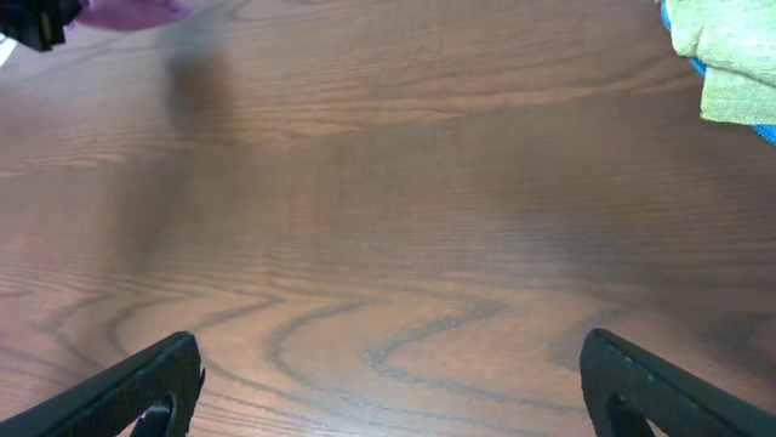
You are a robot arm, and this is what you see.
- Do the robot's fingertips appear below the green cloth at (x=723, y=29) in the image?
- yes
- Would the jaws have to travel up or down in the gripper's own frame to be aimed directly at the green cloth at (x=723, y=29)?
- up
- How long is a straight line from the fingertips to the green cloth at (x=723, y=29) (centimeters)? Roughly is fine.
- about 35cm
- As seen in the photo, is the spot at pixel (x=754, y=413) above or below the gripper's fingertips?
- below
